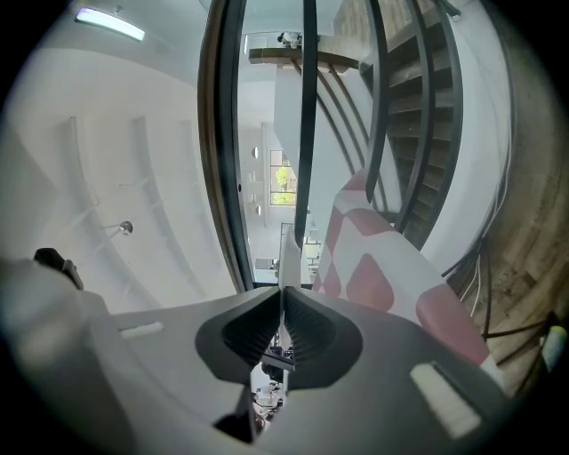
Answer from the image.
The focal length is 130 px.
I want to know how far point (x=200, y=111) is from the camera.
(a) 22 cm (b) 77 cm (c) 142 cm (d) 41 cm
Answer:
(a)
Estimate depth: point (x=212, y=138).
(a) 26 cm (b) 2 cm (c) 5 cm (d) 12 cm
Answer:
(a)
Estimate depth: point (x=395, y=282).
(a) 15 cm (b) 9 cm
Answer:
(b)
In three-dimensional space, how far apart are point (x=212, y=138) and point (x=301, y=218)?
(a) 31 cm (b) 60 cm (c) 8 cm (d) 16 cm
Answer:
(a)
